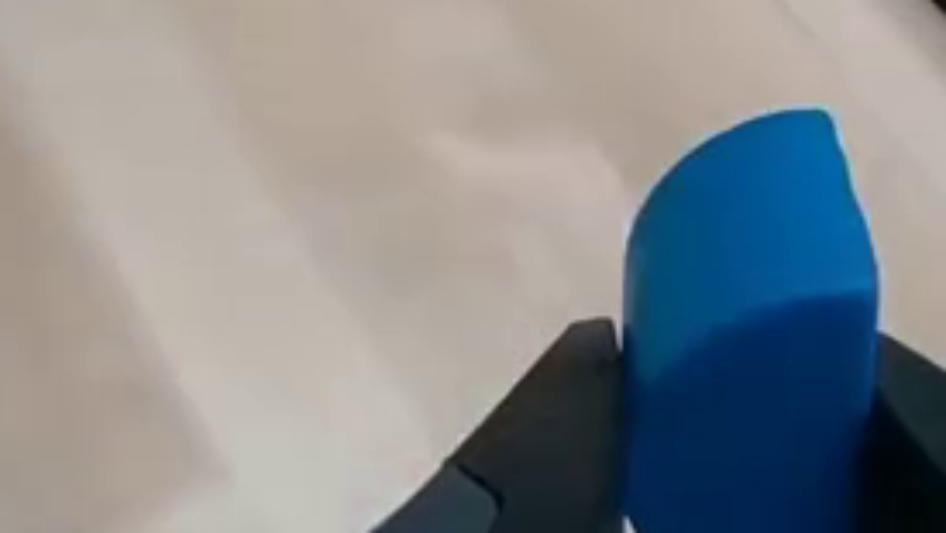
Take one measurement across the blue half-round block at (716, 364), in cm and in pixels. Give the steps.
Actual size: about 2.0 cm
Edges: (627, 364), (872, 364)
Size in pixels = 872 - 627 = 245 px
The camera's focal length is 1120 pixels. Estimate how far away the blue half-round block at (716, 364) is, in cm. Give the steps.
Distance = focal length * actual size / size in pixels = 1120 * 2.0 / 245 = 9.1 cm
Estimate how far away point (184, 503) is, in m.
0.266
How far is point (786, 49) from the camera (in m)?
0.394
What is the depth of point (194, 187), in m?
0.308
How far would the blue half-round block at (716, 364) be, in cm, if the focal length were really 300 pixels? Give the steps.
Distance = focal length * actual size / size in pixels = 300 * 2.0 / 245 = 2.4 cm
